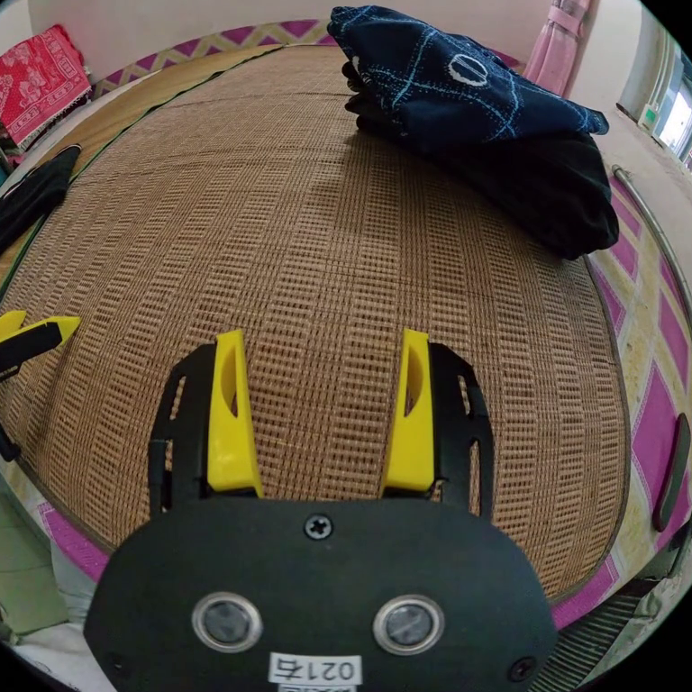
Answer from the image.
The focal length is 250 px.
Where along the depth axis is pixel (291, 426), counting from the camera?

0.18 metres

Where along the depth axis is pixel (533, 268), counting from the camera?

0.25 metres

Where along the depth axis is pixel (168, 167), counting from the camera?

0.28 metres

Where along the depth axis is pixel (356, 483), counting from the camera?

0.17 metres

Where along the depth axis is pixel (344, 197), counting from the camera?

0.27 metres

